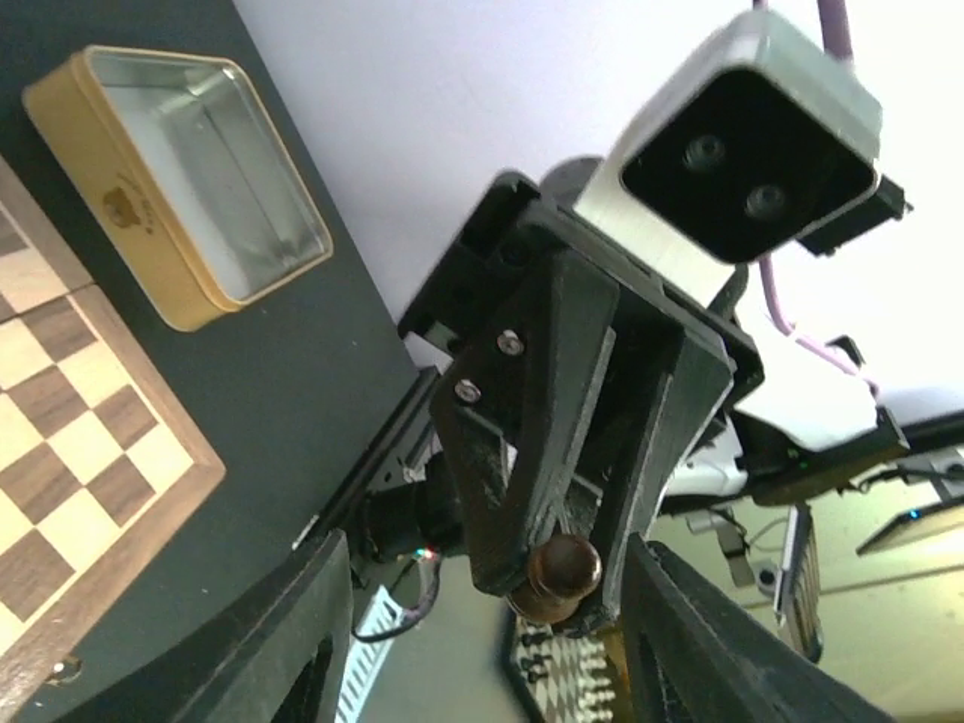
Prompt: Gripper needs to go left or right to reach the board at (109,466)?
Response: Left.

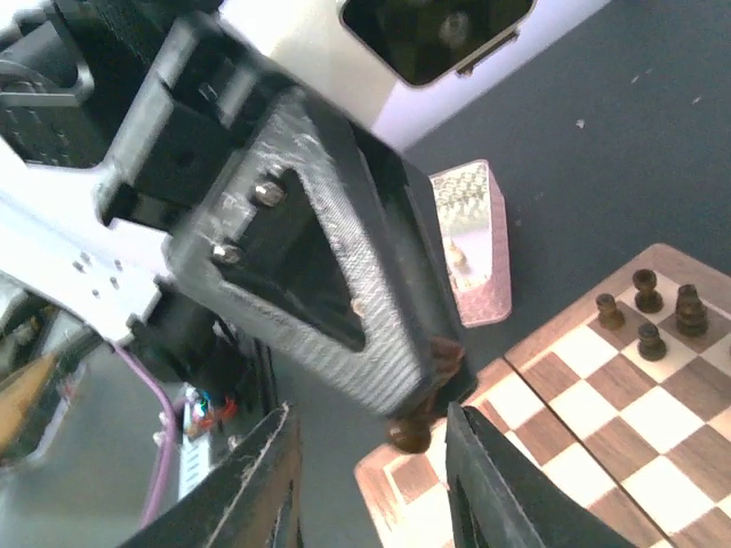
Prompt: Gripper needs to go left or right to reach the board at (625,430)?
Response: Right.

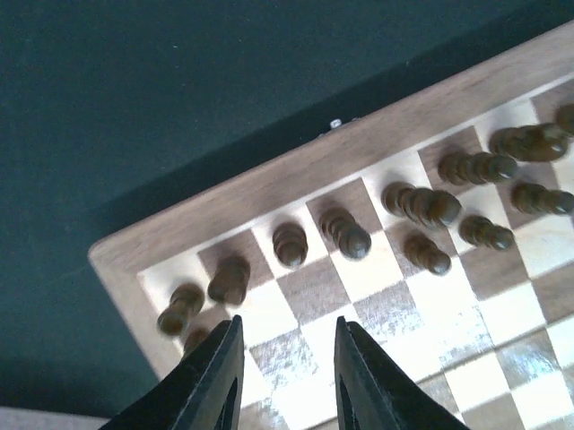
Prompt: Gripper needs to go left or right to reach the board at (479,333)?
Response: Right.

